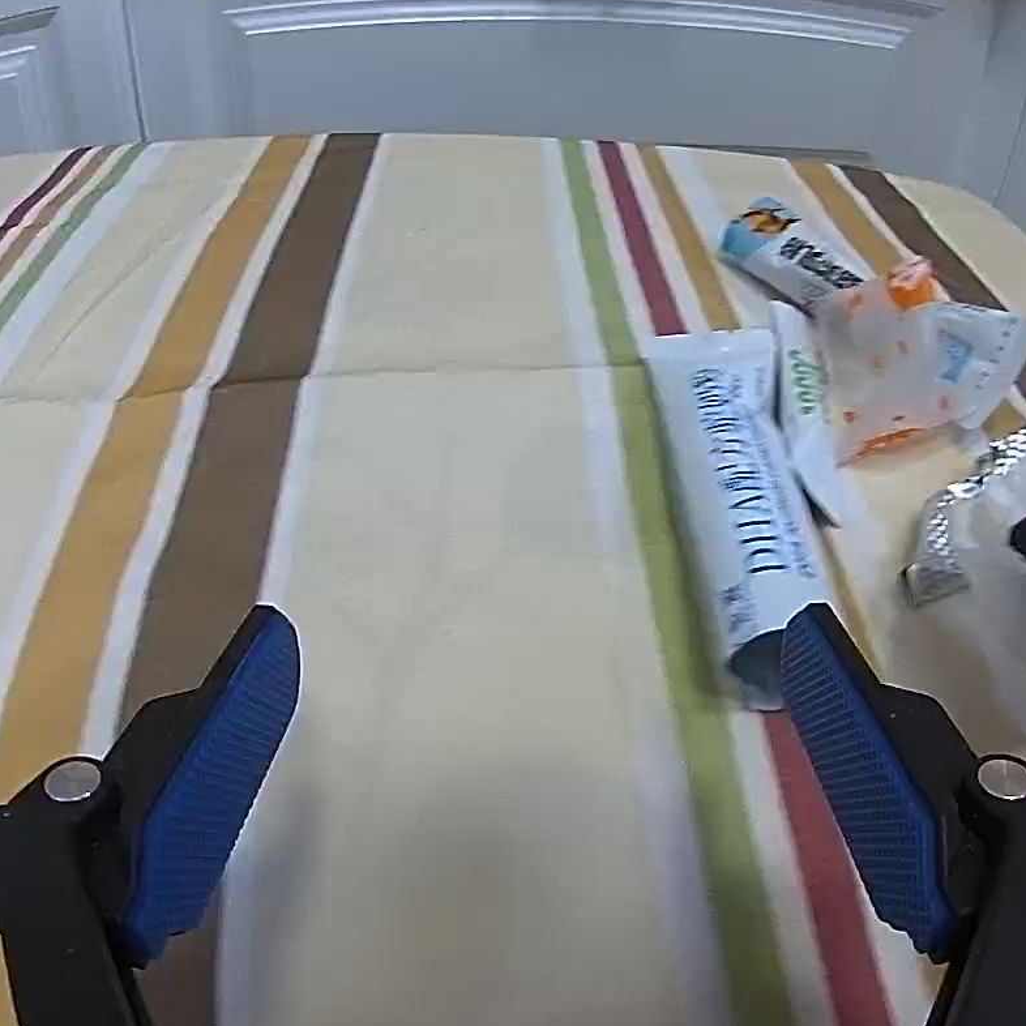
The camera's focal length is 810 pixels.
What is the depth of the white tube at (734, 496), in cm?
20.4
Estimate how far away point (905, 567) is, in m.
0.20
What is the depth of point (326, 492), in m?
0.21
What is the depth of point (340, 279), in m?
0.29
